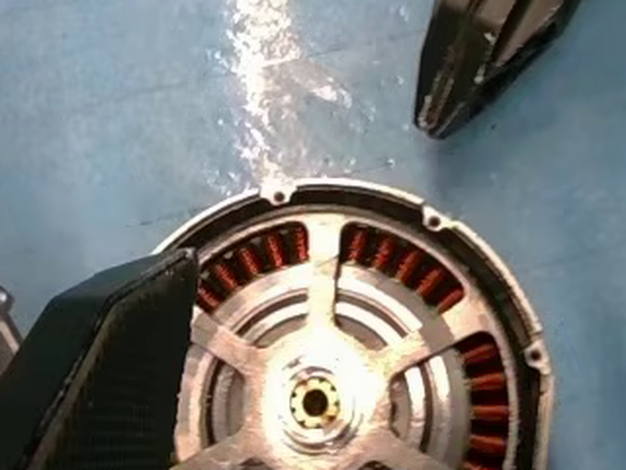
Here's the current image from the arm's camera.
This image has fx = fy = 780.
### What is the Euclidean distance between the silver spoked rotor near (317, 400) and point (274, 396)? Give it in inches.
0.3 in

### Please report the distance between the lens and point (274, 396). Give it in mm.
159 mm

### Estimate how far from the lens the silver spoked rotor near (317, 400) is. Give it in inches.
6.3 in

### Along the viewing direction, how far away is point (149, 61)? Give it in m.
0.220 m

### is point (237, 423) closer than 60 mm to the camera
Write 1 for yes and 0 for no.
0

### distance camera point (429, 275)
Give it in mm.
165 mm

